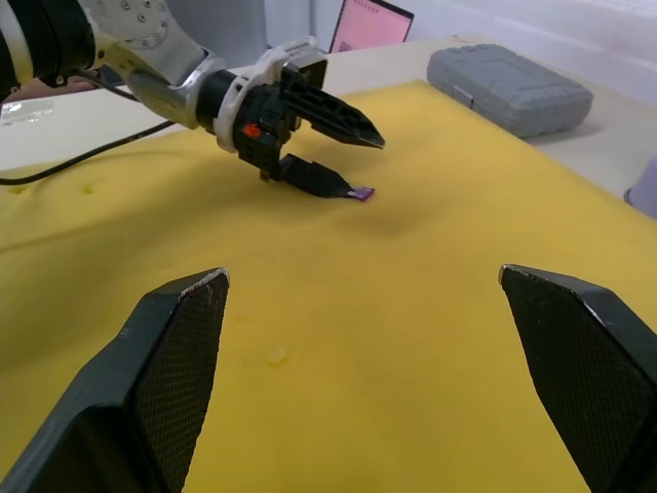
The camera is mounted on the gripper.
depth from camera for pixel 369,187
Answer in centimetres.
36.6 centimetres
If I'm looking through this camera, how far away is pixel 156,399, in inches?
2.4 inches
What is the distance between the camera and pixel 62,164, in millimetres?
377 millimetres
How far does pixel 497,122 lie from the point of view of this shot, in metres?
0.525 metres
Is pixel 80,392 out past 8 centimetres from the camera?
No
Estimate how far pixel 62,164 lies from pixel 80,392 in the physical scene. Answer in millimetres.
395 millimetres
